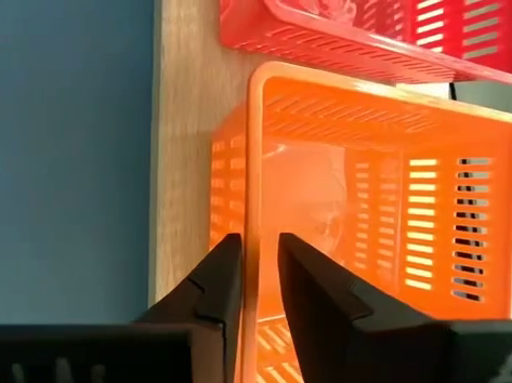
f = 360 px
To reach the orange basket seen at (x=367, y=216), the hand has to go right.
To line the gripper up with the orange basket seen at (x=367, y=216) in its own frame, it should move 0.067 meters right and 0.031 meters down.
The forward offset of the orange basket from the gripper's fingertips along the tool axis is 0.095 meters.
